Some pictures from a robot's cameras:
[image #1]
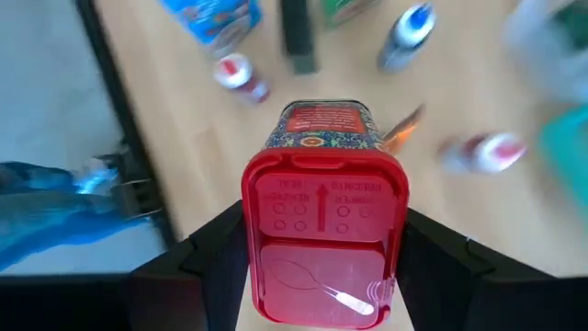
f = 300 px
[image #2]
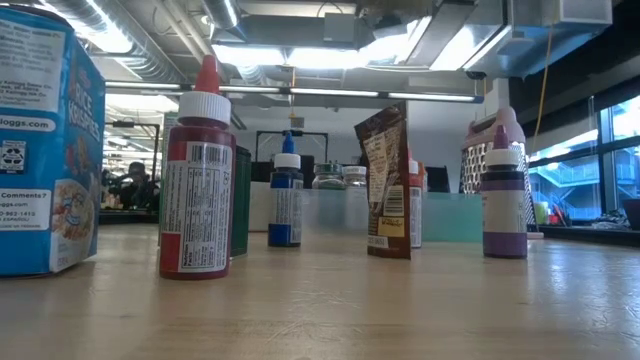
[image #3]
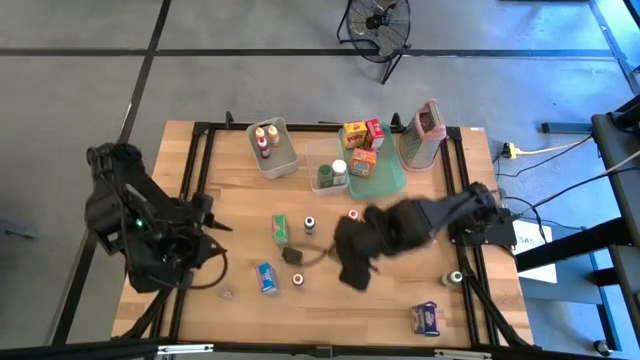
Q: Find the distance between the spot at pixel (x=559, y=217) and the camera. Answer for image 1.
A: about 13.2 in
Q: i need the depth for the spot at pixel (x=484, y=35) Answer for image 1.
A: about 13.4 in
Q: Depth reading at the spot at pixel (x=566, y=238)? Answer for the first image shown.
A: about 13.2 in
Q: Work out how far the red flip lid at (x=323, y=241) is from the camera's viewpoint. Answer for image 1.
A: about 3.4 in
